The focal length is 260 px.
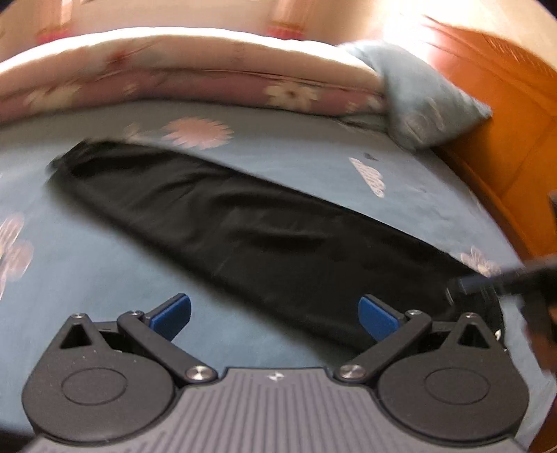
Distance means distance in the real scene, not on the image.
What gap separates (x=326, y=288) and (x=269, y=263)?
79mm

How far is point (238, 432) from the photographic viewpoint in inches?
1.60

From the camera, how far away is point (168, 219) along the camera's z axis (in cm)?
33.0

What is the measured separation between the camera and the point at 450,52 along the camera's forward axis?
73.1 cm

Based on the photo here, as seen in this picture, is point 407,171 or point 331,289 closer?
point 331,289

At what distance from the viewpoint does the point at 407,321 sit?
3.63 inches

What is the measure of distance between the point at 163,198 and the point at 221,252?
0.12 m

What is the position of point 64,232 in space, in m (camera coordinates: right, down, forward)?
(-0.293, -0.001, 0.270)

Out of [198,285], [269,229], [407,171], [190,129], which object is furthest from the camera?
[407,171]

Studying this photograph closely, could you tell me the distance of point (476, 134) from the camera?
0.68 metres

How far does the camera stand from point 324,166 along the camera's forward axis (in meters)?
0.53

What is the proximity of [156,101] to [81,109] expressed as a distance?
0.23m

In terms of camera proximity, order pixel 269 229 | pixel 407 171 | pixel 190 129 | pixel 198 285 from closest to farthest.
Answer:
pixel 198 285 → pixel 269 229 → pixel 190 129 → pixel 407 171

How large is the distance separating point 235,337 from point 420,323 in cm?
21.4

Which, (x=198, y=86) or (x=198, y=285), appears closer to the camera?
(x=198, y=285)

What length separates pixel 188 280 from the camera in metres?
0.28

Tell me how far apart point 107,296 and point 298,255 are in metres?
0.25

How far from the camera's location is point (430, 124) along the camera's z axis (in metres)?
0.69

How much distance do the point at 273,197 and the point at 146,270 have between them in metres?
0.22

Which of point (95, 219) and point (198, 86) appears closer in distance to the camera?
point (95, 219)

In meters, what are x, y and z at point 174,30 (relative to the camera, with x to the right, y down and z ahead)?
(-0.279, -0.555, 0.503)

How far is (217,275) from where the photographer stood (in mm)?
292

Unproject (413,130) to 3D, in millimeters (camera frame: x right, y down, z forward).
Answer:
(449, -337, 716)
